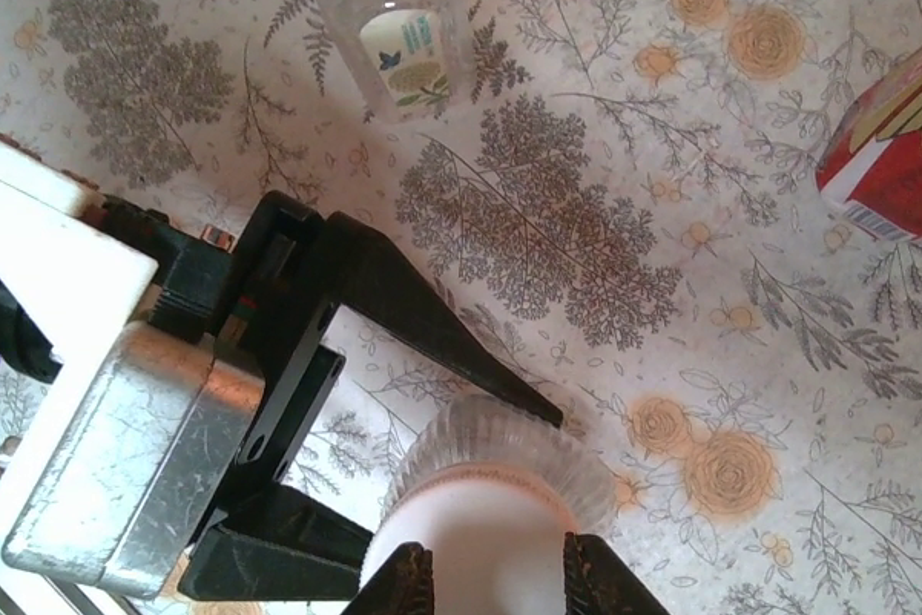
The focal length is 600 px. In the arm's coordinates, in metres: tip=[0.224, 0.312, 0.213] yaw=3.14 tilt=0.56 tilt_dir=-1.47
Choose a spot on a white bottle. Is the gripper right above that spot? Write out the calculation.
White bottle: pixel (407, 45)
Going straight down, the gripper lands at: (500, 559)
Offset right in the picture ~ -0.041 m
Offset up in the picture ~ 0.177 m
Picture right, in the arm's axes = (cos(yaw), sin(yaw)) = (cos(3.14), sin(3.14)) = (-1.000, 0.002)
Picture up, in the arm's axes = (-sin(yaw), cos(yaw)) = (-0.002, -1.000)
Move = offset right * picture right + offset up * picture up = -0.041 * (-1.000, 0.002) + 0.177 * (-0.002, -1.000) = (0.041, -0.177) m
New position = tip + move = (0.224, 0.312) + (0.041, -0.177) = (0.265, 0.135) m
Length of the move = sqrt(0.041**2 + (-0.177)**2) = 0.182 m
Lined up (within 0.02 m)? 0.182 >= 0.02, so no
